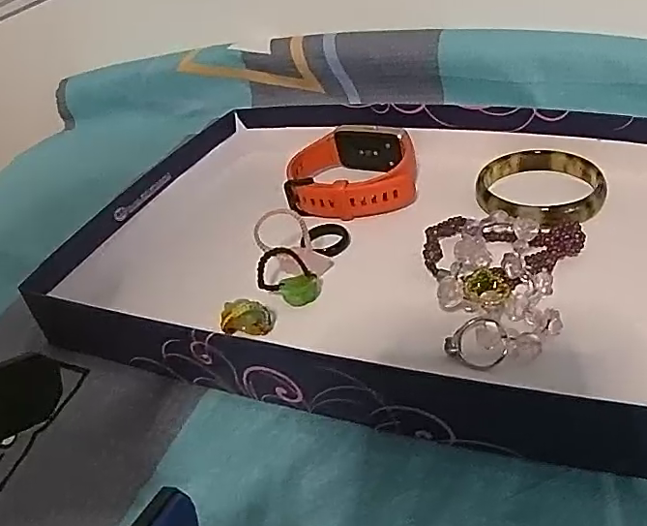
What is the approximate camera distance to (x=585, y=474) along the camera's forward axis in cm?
14.7

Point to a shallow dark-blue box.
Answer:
(529, 432)

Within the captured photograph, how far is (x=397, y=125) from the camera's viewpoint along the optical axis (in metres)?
0.32

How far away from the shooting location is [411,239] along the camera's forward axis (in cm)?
25.8

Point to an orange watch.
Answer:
[355, 175]

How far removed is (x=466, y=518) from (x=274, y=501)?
0.06 meters

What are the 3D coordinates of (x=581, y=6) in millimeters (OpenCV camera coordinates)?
(159, -172, 334)

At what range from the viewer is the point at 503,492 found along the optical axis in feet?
0.49

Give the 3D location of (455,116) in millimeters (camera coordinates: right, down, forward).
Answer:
(68, -79, 304)

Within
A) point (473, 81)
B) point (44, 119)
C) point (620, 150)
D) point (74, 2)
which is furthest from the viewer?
point (44, 119)

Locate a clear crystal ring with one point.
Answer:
[490, 345]

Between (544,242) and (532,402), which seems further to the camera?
(544,242)

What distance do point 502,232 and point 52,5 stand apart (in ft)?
1.91

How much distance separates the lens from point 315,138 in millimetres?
348

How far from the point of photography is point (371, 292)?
0.23 meters

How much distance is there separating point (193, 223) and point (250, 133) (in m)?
0.08

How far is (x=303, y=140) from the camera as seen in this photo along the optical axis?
353 millimetres

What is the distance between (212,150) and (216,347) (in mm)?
196

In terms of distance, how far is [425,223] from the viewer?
26.5 centimetres

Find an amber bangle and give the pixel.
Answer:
[541, 185]

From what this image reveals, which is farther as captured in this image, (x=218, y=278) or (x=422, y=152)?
(x=422, y=152)
